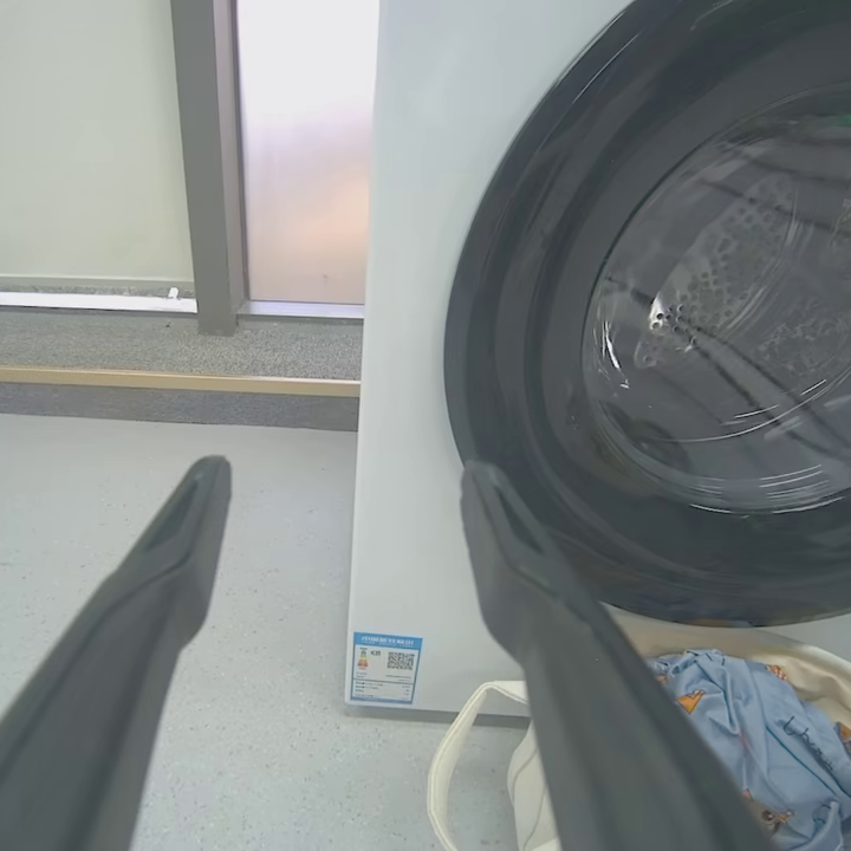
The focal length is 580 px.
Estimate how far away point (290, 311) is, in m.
1.248
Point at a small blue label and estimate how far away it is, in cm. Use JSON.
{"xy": [388, 654], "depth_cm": 54.0}
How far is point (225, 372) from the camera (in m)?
1.048
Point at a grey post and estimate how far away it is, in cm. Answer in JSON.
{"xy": [214, 293], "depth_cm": 116.9}
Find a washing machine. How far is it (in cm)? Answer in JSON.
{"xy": [745, 297], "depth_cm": 39.8}
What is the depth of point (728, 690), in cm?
38.8
